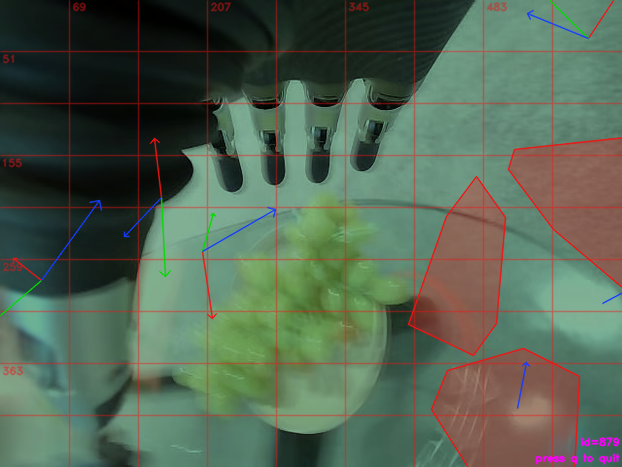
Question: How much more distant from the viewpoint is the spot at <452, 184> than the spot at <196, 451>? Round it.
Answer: 27 cm.

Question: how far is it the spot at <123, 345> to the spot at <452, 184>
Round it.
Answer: 79 cm.

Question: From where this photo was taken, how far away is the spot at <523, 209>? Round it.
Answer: 64 cm.

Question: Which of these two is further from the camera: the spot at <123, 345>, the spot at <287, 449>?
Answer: The spot at <287, 449>.

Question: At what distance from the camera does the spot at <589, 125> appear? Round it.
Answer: 62 cm.

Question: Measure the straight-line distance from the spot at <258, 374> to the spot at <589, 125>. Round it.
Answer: 80 cm.

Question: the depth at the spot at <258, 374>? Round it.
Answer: 29 cm.

